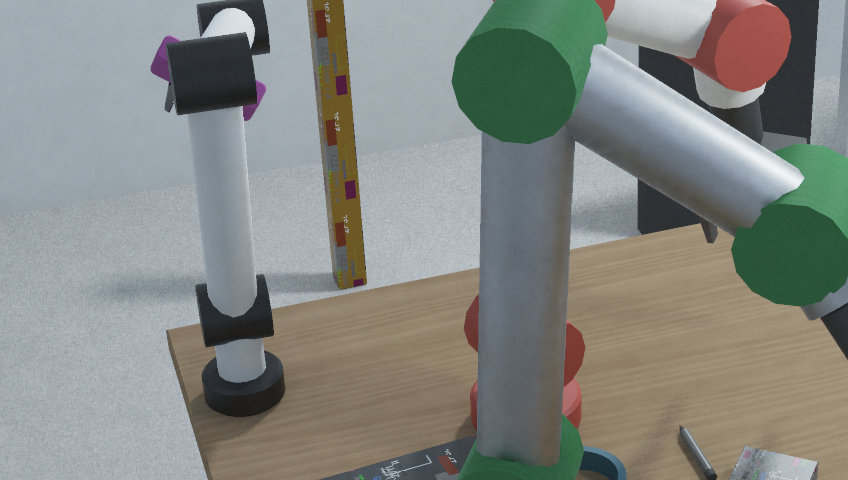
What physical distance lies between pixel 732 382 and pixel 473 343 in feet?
0.96

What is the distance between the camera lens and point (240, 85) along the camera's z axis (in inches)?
63.23

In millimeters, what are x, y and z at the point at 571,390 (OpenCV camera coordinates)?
(154, 157, 1869)

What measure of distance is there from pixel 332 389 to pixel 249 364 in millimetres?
103

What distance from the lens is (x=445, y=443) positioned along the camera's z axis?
1.82m

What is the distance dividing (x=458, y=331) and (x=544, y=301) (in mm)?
624

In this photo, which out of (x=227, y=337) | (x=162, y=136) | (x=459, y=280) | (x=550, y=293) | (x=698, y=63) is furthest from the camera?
(x=162, y=136)

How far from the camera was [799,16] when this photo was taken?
3776 millimetres

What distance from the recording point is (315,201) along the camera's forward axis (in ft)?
13.69

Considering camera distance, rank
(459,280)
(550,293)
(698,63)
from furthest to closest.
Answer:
(459,280) > (698,63) > (550,293)

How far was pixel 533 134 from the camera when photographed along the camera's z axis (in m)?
1.32

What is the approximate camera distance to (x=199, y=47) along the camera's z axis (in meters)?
1.60

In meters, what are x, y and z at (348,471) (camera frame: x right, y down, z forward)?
(-0.076, 0.232, 1.794)

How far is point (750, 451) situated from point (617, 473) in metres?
0.13

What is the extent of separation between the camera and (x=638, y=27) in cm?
166.8

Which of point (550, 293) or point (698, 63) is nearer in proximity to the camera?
point (550, 293)

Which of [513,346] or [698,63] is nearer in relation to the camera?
[513,346]

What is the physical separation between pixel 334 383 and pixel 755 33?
608mm

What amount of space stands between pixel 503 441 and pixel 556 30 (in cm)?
38.0

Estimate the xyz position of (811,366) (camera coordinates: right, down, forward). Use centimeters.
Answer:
(42.1, 13.7, 194.3)

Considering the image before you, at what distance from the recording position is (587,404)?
190.5 centimetres

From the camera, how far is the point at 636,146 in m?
1.35

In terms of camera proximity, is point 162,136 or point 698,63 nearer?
point 698,63
